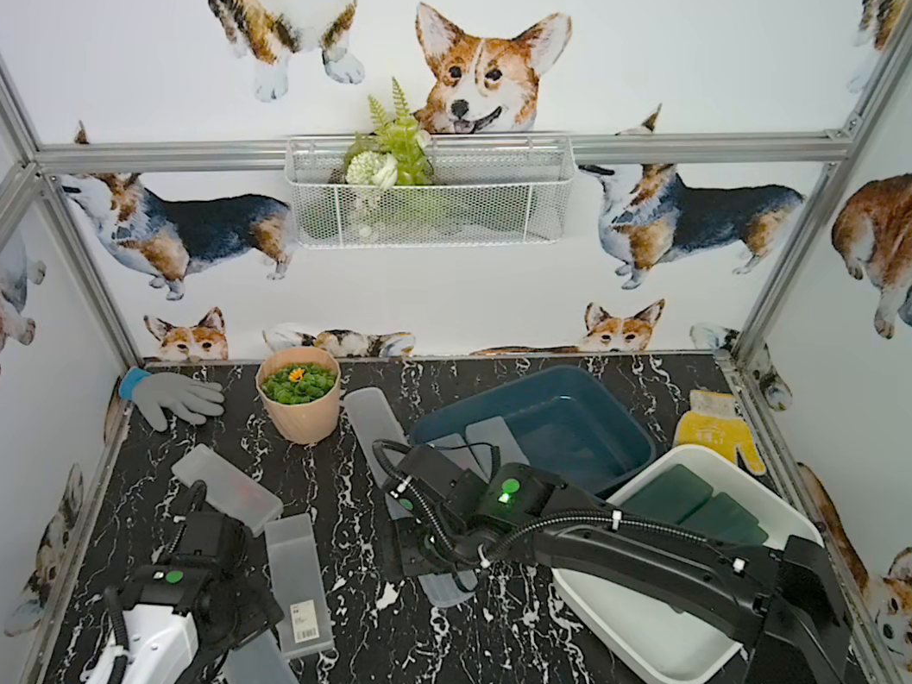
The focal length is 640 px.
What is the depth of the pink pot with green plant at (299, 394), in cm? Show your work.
Edges: (299, 347), (299, 442)
Actual size ≈ 16.3 cm
Size in the image = 442 − 347 = 95 px
Depth = focal length × actual size / size in the image = 640 × 16.3 / 95 = 109.8 cm
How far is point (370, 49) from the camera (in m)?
0.866
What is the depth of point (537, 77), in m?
0.897
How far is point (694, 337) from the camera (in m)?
1.267
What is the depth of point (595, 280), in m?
1.156
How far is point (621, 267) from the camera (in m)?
1.145
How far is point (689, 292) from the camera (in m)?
1.178
